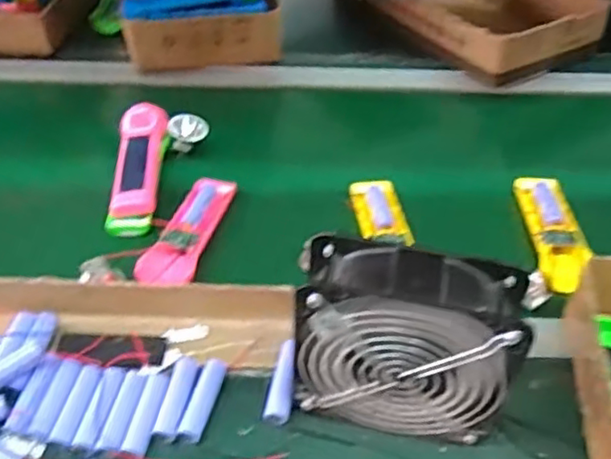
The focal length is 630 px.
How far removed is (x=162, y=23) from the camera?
822mm

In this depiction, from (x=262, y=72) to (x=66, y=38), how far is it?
0.960ft

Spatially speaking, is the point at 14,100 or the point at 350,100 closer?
the point at 350,100

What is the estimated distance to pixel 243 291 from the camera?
54.3cm

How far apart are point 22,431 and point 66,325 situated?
9.6 cm

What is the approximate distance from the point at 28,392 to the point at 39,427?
0.113 feet

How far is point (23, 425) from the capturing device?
18.47 inches

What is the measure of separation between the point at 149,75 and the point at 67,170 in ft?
1.773

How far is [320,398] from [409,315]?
0.385 ft

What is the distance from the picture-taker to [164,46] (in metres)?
0.841

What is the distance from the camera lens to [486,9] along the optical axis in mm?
1040

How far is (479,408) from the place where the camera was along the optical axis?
1.412ft

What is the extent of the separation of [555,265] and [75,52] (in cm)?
75.2

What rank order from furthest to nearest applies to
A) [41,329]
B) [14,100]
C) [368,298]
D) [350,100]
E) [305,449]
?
[14,100] → [350,100] → [41,329] → [305,449] → [368,298]

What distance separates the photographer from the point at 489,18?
1.051 metres

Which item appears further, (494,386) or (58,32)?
(58,32)

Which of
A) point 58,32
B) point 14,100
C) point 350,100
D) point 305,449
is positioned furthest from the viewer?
point 14,100

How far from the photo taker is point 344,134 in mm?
1079

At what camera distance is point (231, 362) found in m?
0.521

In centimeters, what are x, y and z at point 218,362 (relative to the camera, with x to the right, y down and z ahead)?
(-7.1, 10.8, 51.3)

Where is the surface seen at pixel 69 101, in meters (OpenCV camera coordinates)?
(-0.466, -0.253, 1.244)

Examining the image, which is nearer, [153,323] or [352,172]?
[153,323]

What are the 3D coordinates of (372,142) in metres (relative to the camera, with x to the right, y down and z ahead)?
(0.115, -0.148, 1.078)
